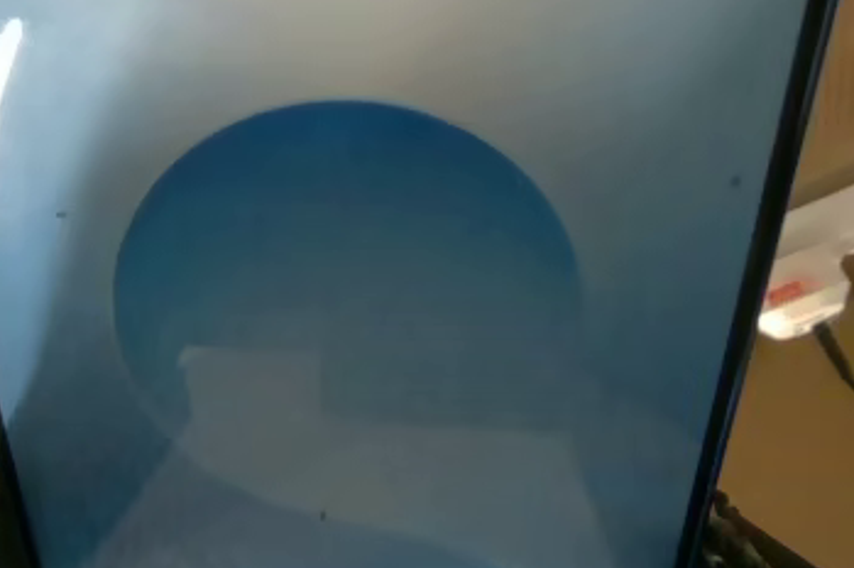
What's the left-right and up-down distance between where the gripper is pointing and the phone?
Left 0.001 metres; up 0.057 metres.
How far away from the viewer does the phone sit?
Around 0.065 metres.
